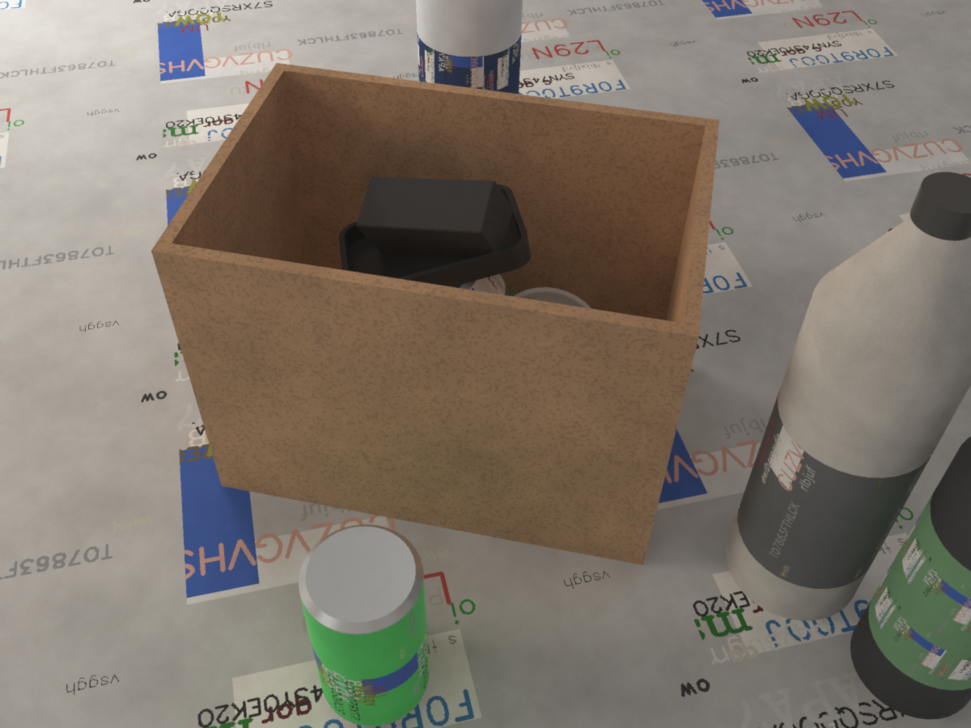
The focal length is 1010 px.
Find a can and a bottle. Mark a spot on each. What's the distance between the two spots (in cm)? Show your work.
Can: at (367, 623), depth: about 51.4 cm
Bottle: at (859, 409), depth: about 50.7 cm
Offset in the image plane: about 27.1 cm
Depth offset = 51.4 - 50.7 = 0.7 cm
Total distance = sqrt(offset in the image plane^2 + depth offset^2) = sqrt(27.1^2 + 0.7^2) = 27.1 cm
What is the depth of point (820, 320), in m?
0.51
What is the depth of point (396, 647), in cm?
53.7
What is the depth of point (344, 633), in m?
0.52
